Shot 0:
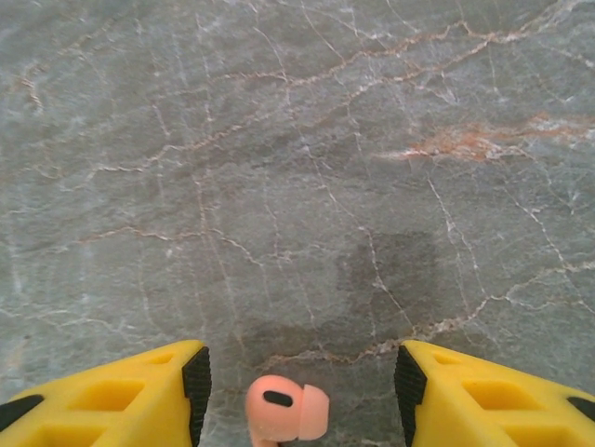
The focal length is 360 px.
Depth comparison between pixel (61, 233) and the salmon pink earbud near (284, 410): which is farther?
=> Pixel (61, 233)
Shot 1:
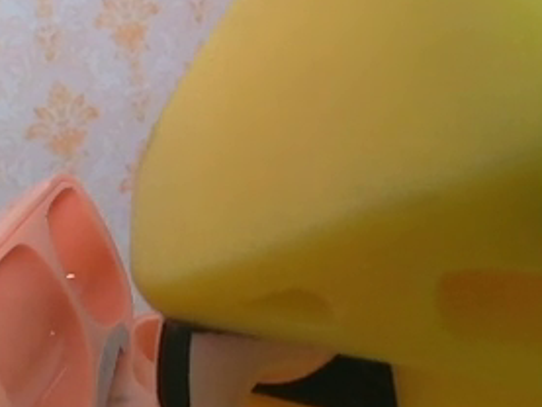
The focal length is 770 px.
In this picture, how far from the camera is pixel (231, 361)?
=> Roughly 60 mm
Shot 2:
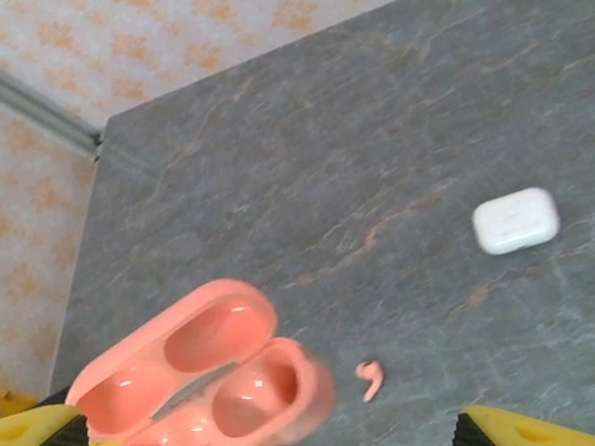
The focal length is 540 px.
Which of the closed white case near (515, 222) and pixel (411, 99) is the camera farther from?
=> Pixel (411, 99)
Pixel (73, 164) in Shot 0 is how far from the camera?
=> Roughly 129 mm
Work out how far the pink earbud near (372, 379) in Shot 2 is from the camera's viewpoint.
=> Roughly 455 mm
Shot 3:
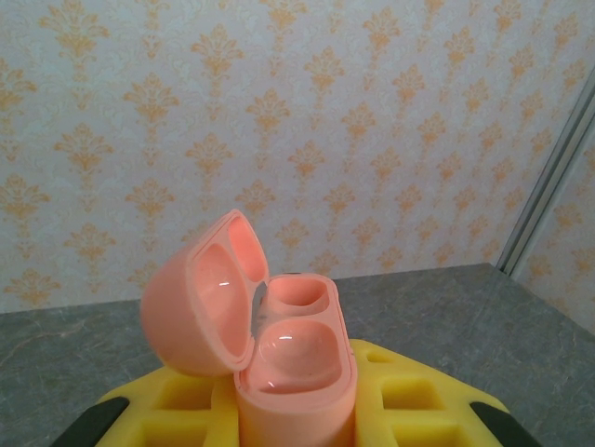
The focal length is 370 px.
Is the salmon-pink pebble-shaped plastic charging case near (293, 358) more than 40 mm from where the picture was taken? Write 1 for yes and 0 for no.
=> 1
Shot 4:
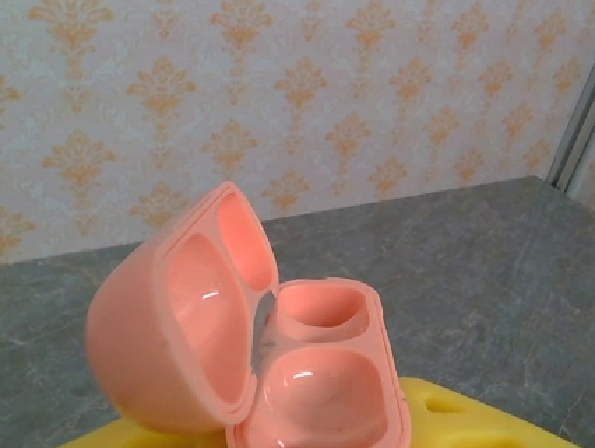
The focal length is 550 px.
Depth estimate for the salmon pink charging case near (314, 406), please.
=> Roughly 70 mm
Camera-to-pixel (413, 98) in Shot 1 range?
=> Roughly 36 mm
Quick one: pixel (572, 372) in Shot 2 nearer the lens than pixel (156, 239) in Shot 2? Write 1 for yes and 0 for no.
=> 1
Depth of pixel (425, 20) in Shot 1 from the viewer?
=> Roughly 37 mm
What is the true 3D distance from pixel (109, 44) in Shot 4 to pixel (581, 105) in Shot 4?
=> Roughly 668 mm
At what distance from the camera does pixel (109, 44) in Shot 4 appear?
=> Roughly 445 mm
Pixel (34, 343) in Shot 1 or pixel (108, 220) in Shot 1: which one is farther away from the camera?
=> Pixel (108, 220) in Shot 1
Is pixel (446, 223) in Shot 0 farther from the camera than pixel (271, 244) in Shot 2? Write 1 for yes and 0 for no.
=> 0
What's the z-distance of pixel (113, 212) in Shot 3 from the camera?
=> Roughly 463 mm
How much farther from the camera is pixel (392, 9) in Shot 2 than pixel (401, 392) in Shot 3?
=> 529 mm
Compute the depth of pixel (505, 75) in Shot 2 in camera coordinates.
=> Roughly 497 mm
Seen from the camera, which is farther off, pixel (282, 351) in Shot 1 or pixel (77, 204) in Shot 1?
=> Pixel (77, 204) in Shot 1
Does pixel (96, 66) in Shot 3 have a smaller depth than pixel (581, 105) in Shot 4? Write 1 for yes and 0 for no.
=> 1
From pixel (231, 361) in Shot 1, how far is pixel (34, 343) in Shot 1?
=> Roughly 21 mm
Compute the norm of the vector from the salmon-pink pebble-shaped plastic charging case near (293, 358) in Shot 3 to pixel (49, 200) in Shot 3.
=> Roughly 462 mm
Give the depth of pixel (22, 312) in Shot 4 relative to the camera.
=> Roughly 460 mm
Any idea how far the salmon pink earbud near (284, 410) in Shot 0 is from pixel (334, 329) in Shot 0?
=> Roughly 25 mm
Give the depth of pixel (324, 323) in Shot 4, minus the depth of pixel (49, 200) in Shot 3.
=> -336 mm
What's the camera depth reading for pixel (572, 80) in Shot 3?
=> Roughly 663 mm
